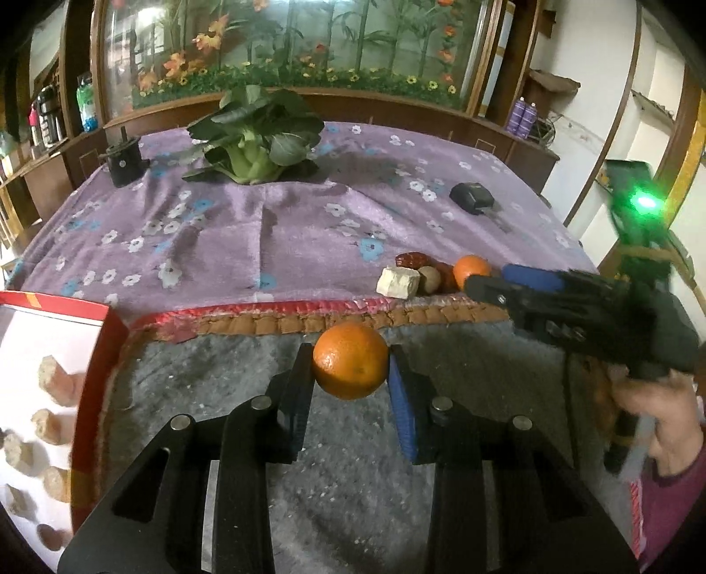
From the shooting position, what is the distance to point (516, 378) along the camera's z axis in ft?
0.545

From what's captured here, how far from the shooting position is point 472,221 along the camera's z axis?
298mm

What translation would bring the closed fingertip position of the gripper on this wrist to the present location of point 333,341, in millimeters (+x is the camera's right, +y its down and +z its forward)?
(-6, -13, -23)

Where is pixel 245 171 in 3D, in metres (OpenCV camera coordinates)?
(-0.116, -0.130, 0.268)

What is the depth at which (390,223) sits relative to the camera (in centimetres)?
26.3

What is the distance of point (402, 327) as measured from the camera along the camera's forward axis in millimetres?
180

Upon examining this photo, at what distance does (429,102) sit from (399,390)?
1.379 metres

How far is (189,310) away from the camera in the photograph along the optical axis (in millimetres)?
164

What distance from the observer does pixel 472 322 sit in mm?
190

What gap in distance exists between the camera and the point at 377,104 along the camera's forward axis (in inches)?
39.43

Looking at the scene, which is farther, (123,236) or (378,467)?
(123,236)

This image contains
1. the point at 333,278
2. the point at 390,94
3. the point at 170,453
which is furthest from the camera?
the point at 390,94

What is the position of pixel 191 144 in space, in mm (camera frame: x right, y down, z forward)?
(-281, -255, 373)

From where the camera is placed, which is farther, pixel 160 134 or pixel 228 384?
pixel 160 134

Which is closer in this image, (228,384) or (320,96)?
(228,384)

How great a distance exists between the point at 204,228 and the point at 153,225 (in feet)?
0.224

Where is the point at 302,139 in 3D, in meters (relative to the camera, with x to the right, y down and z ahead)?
(-0.047, -0.148, 0.239)

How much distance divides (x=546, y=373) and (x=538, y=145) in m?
1.544

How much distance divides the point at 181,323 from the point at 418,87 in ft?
4.452

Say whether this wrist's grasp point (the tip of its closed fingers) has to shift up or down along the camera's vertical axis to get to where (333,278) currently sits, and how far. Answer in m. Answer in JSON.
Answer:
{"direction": "up", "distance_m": 0.042}

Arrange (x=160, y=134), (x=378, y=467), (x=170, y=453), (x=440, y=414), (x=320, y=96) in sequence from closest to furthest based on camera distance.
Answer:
(x=170, y=453), (x=440, y=414), (x=378, y=467), (x=160, y=134), (x=320, y=96)

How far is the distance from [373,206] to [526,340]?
0.647ft

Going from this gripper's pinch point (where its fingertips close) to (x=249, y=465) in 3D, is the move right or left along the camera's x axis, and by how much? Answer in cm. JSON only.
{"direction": "left", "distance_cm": 2.4}

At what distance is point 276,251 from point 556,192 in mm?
1642

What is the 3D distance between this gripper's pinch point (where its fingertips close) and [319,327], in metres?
0.045

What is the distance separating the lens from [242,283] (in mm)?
195

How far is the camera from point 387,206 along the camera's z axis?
29.2 centimetres
